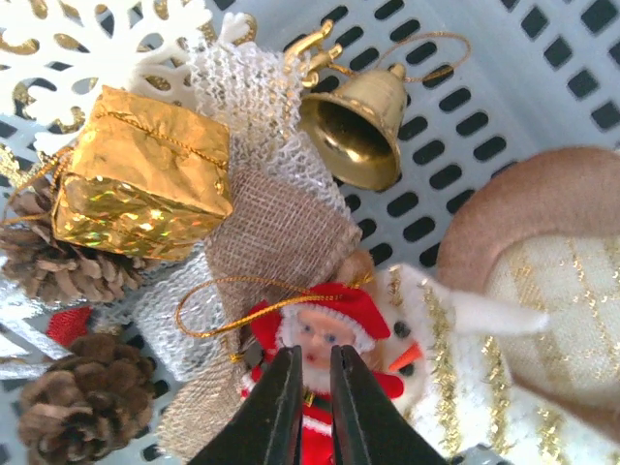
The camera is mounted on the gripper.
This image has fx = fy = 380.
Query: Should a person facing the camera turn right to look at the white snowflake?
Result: yes
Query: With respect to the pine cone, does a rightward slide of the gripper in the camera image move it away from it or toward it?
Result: away from it
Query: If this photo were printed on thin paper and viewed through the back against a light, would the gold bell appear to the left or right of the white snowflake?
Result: left
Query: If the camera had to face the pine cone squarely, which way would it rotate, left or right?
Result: left
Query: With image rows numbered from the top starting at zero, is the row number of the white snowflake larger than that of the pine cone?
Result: no
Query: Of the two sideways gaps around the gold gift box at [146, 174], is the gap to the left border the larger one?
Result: no
